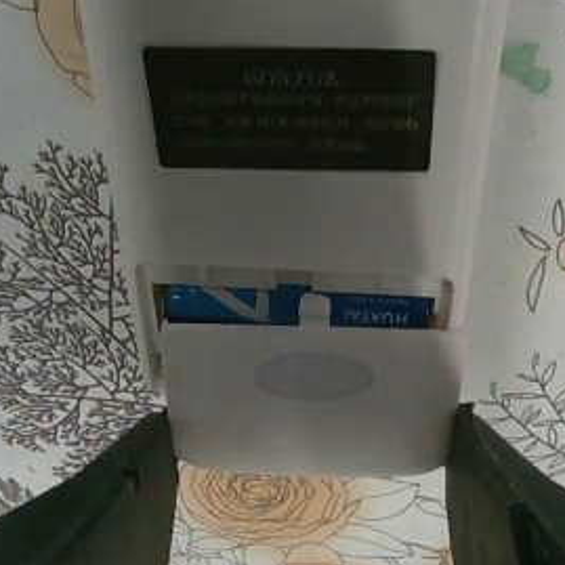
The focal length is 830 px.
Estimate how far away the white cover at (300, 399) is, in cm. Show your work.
Actual size ≈ 4.7 cm
Edges: (169, 395), (456, 405)
Size in pixels = √((456 - 169)² + (405 - 395)²) = 287 px
Depth = focal length · actual size / size in pixels = 830 · 4.7 / 287 = 13.6 cm
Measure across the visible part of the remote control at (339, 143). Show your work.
Actual size ≈ 5.2 cm
Edges: (108, 143), (488, 143)
Size in pixels = 488 - 108 = 380 px
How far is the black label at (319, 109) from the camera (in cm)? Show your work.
Actual size ≈ 3.7 cm
Edges: (150, 109), (433, 109)
Size in pixels = 433 - 150 = 283 px
Depth = focal length · actual size / size in pixels = 830 · 3.7 / 283 = 10.9 cm
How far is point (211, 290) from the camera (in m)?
0.13
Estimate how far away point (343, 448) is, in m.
0.14
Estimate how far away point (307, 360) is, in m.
0.13
